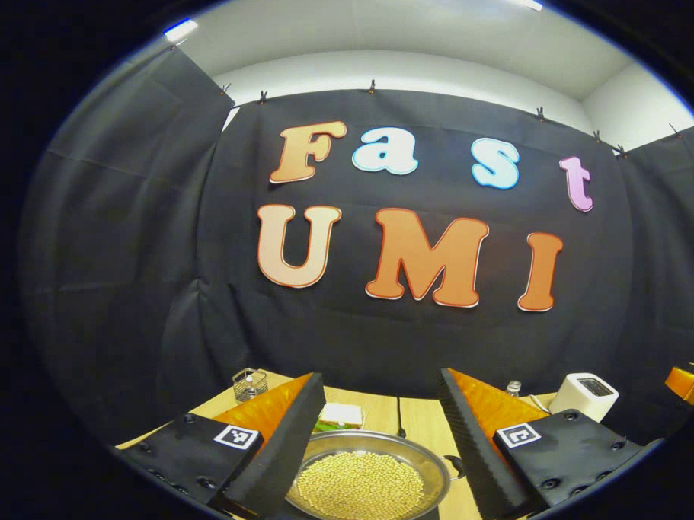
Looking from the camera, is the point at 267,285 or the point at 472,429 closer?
the point at 472,429

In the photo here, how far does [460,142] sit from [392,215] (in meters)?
0.420

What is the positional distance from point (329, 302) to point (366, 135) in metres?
0.708

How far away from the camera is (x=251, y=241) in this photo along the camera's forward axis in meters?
0.897

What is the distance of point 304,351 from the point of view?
84.3 cm

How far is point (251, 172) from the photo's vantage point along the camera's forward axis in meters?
0.916

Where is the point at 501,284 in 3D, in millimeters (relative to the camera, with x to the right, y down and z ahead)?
(498, 88, 670)

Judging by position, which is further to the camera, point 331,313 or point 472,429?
point 331,313

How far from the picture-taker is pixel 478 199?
0.695 m

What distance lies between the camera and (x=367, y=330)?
78.7 centimetres

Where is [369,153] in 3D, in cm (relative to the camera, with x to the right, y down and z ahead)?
(7.1, -44.0, 80.4)

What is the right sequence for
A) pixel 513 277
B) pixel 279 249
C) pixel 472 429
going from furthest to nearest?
pixel 279 249 → pixel 513 277 → pixel 472 429

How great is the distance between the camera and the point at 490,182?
691mm

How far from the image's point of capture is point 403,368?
76.8cm

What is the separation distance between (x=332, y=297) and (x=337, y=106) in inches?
35.30

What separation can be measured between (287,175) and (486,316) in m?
0.919

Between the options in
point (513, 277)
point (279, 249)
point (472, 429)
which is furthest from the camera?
point (279, 249)

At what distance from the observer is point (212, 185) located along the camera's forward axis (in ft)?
3.103

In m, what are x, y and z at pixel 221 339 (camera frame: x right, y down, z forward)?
(-0.537, 0.371, 0.876)

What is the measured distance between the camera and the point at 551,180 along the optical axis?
2.005 ft

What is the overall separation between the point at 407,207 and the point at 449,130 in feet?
1.336

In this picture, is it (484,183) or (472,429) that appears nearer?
(472,429)

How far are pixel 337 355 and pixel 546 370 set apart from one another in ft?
2.625
